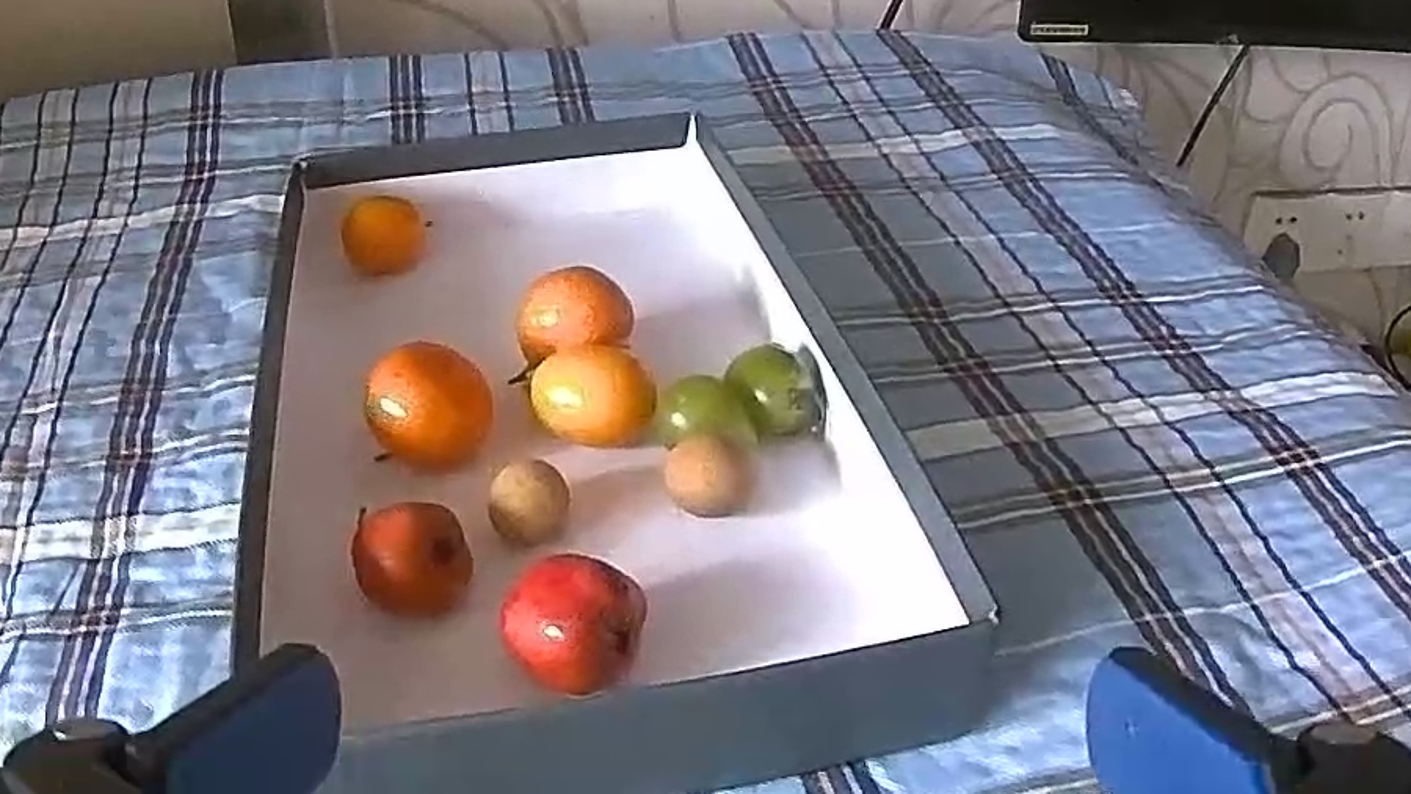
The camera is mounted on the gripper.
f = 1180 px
To reach the red-brown stemmed fruit @ (408, 551) in this image, which way should the shallow grey box @ (540, 757) go vertically? Up.
Is the red-brown stemmed fruit @ (408, 551) narrow enough to fit between fingers with a 50 millimeters opening? Answer yes or no. Yes.
